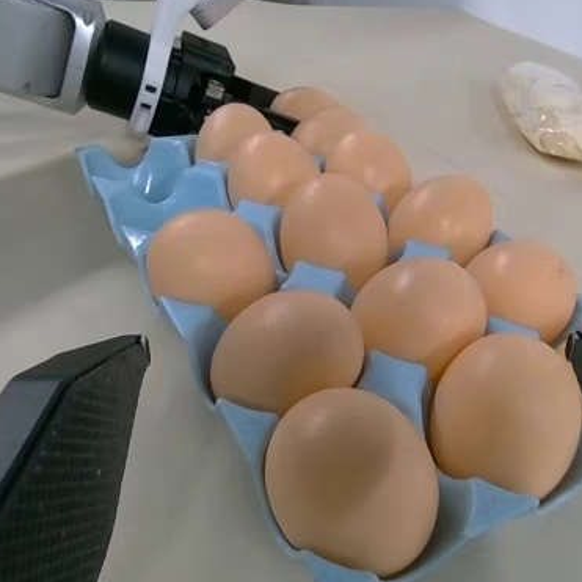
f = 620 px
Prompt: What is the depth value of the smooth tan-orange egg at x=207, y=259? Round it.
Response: 20 cm

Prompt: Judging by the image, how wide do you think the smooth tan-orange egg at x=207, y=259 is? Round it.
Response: 4 cm

